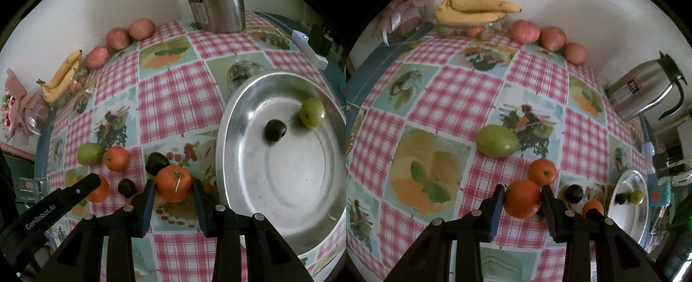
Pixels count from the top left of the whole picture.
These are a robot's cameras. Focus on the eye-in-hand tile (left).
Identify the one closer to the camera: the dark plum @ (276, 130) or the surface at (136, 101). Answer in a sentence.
Between the dark plum @ (276, 130) and the surface at (136, 101), the one more in the foreground is the dark plum @ (276, 130).

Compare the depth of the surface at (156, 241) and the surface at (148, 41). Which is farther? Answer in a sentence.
Depth comparison of the surface at (156, 241) and the surface at (148, 41): the farther is the surface at (148, 41).

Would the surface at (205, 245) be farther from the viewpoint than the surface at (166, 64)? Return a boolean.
False

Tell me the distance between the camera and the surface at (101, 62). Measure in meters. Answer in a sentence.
From where the picture was taken, the surface at (101, 62) is about 0.294 meters away.

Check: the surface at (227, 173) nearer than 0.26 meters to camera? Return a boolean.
True

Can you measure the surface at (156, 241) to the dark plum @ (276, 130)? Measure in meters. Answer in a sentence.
The distance from the surface at (156, 241) to the dark plum @ (276, 130) is 0.205 meters.

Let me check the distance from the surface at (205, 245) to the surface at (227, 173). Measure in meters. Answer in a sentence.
As the crow flies, the surface at (205, 245) to the surface at (227, 173) is 0.097 meters.

